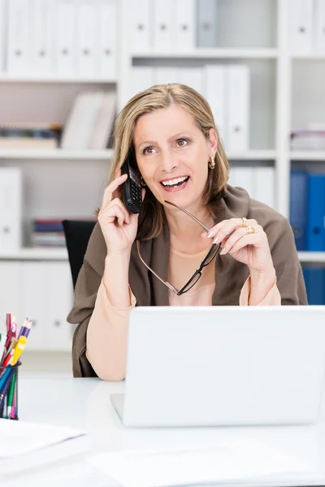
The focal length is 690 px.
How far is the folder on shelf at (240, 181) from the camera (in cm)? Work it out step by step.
Edge pixels: (250, 167), (250, 196)
Physical span ≈ 12.5 cm
Span in the image = 196 - 167 = 29 px
Depth = focal length * physical span / span in the image = 690 * 12.5 / 29 = 297.4 cm
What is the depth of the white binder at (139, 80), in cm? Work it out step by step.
Edge pixels: (132, 66), (132, 96)
Physical span ≈ 12.6 cm
Span in the image = 96 - 66 = 30 px
Depth = focal length * physical span / span in the image = 690 * 12.6 / 30 = 289.8 cm
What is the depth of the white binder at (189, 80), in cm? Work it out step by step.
Edge pixels: (176, 80), (203, 80)
Physical span ≈ 11.1 cm
Span in the image = 203 - 176 = 27 px
Depth = focal length * physical span / span in the image = 690 * 11.1 / 27 = 283.7 cm
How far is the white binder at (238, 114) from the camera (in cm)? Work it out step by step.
Edge pixels: (239, 65), (239, 152)
Physical span ≈ 36.4 cm
Span in the image = 152 - 65 = 87 px
Depth = focal length * physical span / span in the image = 690 * 36.4 / 87 = 288.7 cm
